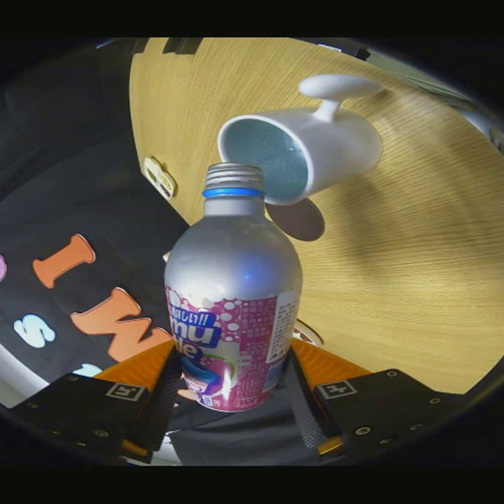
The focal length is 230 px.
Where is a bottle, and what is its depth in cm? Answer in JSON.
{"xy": [232, 264], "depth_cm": 8.8}
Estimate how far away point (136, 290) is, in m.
0.681
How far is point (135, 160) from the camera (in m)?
0.641
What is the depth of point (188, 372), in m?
0.114
